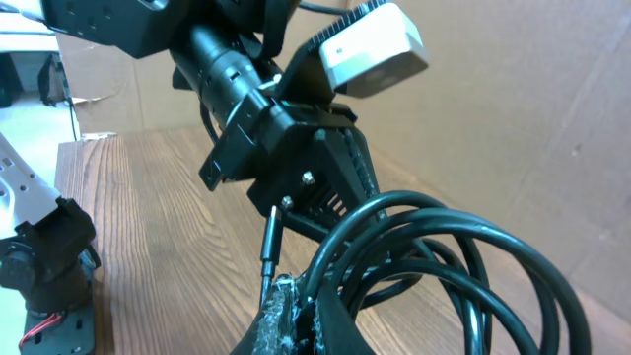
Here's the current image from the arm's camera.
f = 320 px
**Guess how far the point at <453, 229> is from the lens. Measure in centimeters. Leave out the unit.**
10.6

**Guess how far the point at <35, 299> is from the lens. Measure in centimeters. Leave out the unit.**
38.8

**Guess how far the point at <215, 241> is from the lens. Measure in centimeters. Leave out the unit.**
58.7

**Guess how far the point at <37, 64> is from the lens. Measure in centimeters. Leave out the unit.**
261.6

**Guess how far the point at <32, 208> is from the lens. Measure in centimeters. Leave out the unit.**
34.1

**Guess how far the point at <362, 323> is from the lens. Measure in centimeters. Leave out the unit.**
47.4

